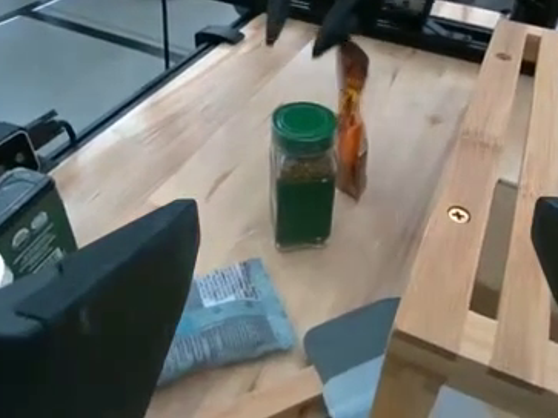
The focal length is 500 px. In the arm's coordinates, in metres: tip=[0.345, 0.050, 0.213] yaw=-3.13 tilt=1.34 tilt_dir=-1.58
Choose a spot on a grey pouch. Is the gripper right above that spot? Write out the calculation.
Grey pouch: at (235, 328)
Where the gripper would land: below the picture
Offset right in the picture: about -0.048 m
Offset up in the picture: about 0.113 m
Picture right, in the arm's axes = (cos(yaw), sin(yaw)) = (cos(-3.13), sin(-3.13)) = (-1.000, -0.012)
Picture up, in the arm's axes = (-sin(yaw), cos(yaw)) = (0.012, -1.000)
Move = offset right * picture right + offset up * picture up = -0.048 * (-1.000, -0.012) + 0.113 * (0.012, -1.000) = (0.049, -0.112) m
New position = tip + move = (0.345, 0.050) + (0.049, -0.112) = (0.394, -0.062) m
Length of the move = sqrt(0.049^2 + (-0.112)^2) = 0.122 m
Lined up (within 0.02 m)? 0.122 >= 0.02, so no
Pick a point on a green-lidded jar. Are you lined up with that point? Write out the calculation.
Green-lidded jar: at (303, 120)
Where the gripper would land: below the picture
Offset right in the picture: about -0.015 m
Offset up in the picture: about 0.205 m
Picture right, in the arm's axes = (cos(yaw), sin(yaw)) = (cos(-3.13), sin(-3.13)) = (-1.000, -0.012)
Picture up, in the arm's axes = (-sin(yaw), cos(yaw)) = (0.012, -1.000)
Move = offset right * picture right + offset up * picture up = -0.015 * (-1.000, -0.012) + 0.205 * (0.012, -1.000) = (0.017, -0.205) m
New position = tip + move = (0.345, 0.050) + (0.017, -0.205) = (0.362, -0.155) m
Length of the move = sqrt(0.017^2 + (-0.205)^2) = 0.206 m
Lined up (within 0.02 m)? 0.206 >= 0.02, so no
